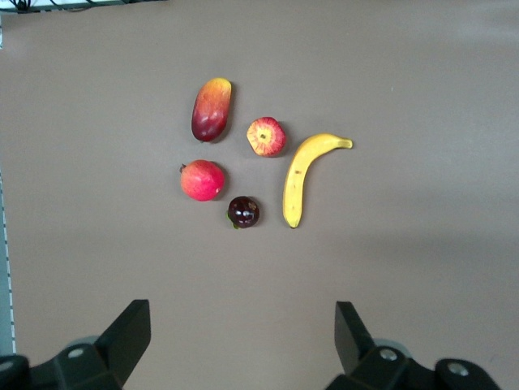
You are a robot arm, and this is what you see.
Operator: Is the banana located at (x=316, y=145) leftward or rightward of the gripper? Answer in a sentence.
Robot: The banana located at (x=316, y=145) is positioned to the gripper's right.
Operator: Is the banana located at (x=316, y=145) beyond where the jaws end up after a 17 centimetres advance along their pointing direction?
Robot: Yep
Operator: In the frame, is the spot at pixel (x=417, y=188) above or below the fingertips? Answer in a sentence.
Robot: In the frame, the spot at pixel (x=417, y=188) is above the fingertips.
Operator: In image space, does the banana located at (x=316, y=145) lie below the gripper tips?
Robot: Nope.
